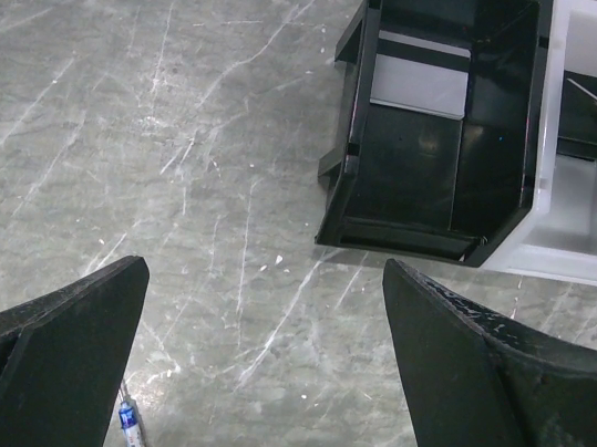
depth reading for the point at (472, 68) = 339 mm
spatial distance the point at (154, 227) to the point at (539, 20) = 288 mm
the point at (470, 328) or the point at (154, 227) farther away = The point at (154, 227)
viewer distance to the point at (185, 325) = 308 mm
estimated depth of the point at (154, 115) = 309 mm
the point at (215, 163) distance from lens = 315 mm
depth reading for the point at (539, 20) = 273 mm
